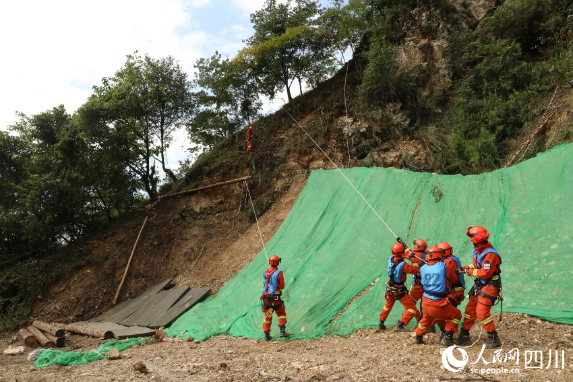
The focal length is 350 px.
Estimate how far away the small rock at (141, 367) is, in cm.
461.7
